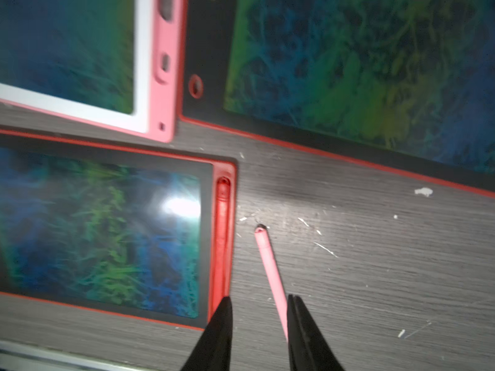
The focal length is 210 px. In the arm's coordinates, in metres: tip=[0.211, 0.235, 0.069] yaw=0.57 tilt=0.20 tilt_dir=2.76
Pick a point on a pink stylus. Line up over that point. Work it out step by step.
Pink stylus: at (261, 236)
Where the gripper would land: (279, 235)
Offset right in the image ≈ -0.012 m
Offset up in the image ≈ 0.001 m
Image right, in the arm's axes = (cos(yaw), sin(yaw)) = (cos(0.57), sin(0.57)) = (0.842, 0.540)
Image up, in the arm's axes = (-sin(yaw), cos(yaw)) = (-0.540, 0.842)
Move = offset right × image right + offset up × image up = -0.012 × (0.842, 0.540) + 0.001 × (-0.540, 0.842) = (-0.011, -0.006) m
New position = tip + move = (0.211, 0.235) + (-0.011, -0.006) = (0.200, 0.229) m
Distance to move = √((-0.011)² + (-0.006)²) = 0.013 m
Lined up already (within 0.02 m)? 0.013 < 0.02, so yes
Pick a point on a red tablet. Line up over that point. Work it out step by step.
Red tablet: at (107, 226)
Where the gripper would land: (279, 235)
Offset right in the image ≈ -0.132 m
Offset up in the image ≈ 0.002 m
Image right, in the arm's axes = (cos(yaw), sin(yaw)) = (cos(0.57), sin(0.57)) = (0.842, 0.540)
Image up, in the arm's axes = (-sin(yaw), cos(yaw)) = (-0.540, 0.842)
Move = offset right × image right + offset up × image up = -0.132 × (0.842, 0.540) + 0.002 × (-0.540, 0.842) = (-0.112, -0.070) m
New position = tip + move = (0.211, 0.235) + (-0.112, -0.070) = (0.099, 0.165) m
Distance to move = √((-0.112)² + (-0.070)²) = 0.132 m
Lined up already (within 0.02 m)? 0.132 ≥ 0.02, so no
